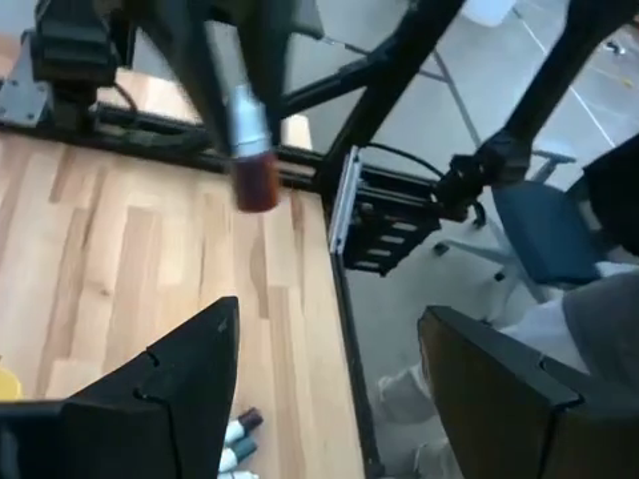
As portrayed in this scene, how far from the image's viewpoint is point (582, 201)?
1910mm

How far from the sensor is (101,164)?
1.764 ft

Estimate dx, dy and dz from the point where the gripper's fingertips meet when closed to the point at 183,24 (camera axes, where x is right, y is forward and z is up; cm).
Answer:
(-4.8, 2.7, 9.0)

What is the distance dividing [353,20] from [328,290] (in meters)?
2.990

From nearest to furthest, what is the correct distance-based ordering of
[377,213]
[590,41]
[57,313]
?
[57,313] < [590,41] < [377,213]

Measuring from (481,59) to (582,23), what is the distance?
3.396 m

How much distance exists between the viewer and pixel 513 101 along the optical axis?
335.8 cm

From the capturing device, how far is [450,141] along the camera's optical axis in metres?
2.657

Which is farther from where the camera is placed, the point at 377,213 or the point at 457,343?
the point at 377,213

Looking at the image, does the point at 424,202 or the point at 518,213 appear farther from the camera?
the point at 518,213

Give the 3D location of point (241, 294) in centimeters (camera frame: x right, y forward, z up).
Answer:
(-9.5, 51.8, -6.7)

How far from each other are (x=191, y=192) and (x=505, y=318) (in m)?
1.779

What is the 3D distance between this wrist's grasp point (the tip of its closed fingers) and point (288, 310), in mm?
431

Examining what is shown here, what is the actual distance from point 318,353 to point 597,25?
0.537m

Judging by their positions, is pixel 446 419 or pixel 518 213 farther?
pixel 518 213

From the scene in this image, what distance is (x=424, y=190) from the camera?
2.503 feet

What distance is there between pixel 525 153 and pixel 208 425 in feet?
2.284

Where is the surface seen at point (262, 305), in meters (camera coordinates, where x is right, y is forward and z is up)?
(-0.070, 0.523, -0.080)

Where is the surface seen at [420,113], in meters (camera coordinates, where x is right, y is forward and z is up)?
(0.614, 2.697, 0.774)

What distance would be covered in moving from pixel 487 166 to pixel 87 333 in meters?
0.598

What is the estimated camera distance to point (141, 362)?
0.068 m

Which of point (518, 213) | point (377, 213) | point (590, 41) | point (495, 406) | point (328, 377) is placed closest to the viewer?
point (495, 406)

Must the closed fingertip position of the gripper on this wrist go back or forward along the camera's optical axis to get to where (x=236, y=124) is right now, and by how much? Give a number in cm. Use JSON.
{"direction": "forward", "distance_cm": 4.5}

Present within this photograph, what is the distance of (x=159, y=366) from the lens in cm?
6.6

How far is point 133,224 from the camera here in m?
0.509

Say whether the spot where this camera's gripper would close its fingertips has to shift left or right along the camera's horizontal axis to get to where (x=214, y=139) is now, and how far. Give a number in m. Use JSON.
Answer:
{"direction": "left", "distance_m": 0.042}

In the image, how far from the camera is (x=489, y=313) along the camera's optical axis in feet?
6.441
